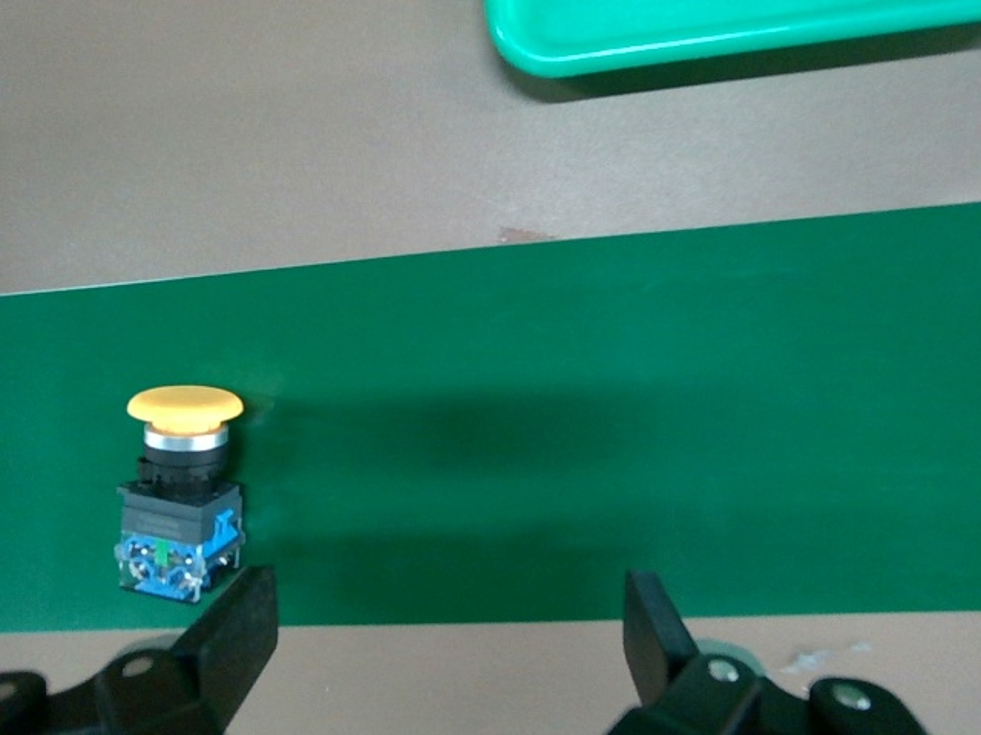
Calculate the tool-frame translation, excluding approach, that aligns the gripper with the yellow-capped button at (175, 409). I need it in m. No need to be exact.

0.11 m left; 0.04 m up

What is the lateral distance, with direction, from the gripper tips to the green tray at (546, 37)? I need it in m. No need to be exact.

0.04 m right

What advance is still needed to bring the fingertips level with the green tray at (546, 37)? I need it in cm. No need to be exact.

About 13 cm

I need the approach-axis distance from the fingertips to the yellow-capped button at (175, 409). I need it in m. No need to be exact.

About 0.06 m

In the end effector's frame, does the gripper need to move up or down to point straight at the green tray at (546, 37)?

Up

